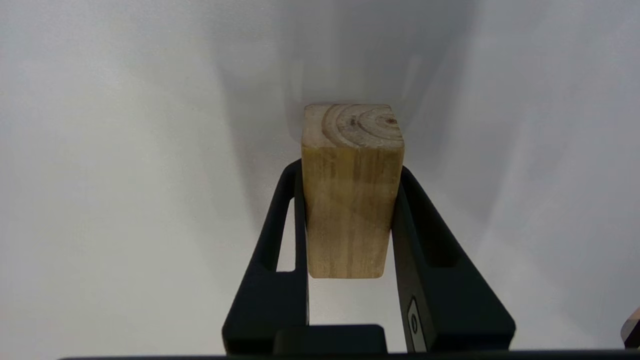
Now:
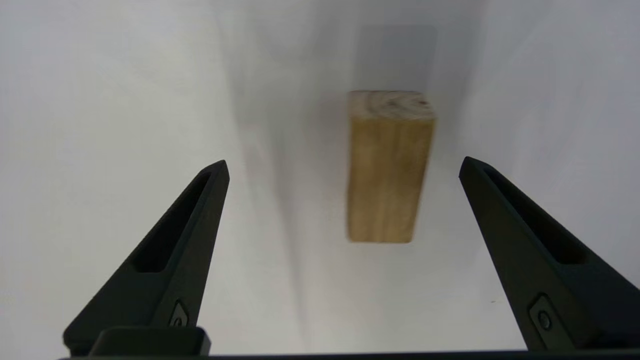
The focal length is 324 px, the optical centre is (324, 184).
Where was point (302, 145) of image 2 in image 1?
[255, 166]
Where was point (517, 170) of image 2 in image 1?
[499, 186]
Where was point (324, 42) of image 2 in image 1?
[269, 48]
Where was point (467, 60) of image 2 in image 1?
[441, 66]
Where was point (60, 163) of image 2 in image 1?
out of view
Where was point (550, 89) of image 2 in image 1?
[536, 98]
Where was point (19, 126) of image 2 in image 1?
out of view
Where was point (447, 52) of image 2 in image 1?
[417, 57]
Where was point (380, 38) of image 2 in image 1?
[337, 42]
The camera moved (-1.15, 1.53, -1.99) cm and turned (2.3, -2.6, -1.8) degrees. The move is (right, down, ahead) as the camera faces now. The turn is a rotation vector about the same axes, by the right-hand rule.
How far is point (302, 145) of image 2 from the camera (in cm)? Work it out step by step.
Match in image 1: (255, 166)
Lens distortion: small
Without the rotation = (255, 166) rotated by (-2.3, 2.6, 1.8) degrees = (271, 177)
Disparity in y = 177 - 145 = 32 px
Pixels from centre = 177 - 184 = -7 px
Depth = (focal length · move down - pixels from centre · move ahead) / disparity = (324 · 1.53 - (-7) · (-1.99)) / 32 = (495.72 - 13.93) / 32 = 481.79 / 32 = 15.1 cm
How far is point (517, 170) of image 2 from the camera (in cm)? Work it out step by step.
Match in image 1: (499, 186)
Lens distortion: small
Without the rotation = (499, 186) rotated by (-2.3, 2.6, 1.8) degrees = (518, 205)
Disparity in y = 205 - 170 = 35 px
Pixels from centre = 205 - 184 = 21 px
Depth = (focal length · move down - pixels from centre · move ahead) / disparity = (324 · 1.53 - 21 · (-1.99)) / 35 = (495.72 - (-41.79)) / 35 = 537.51 / 35 = 15.4 cm
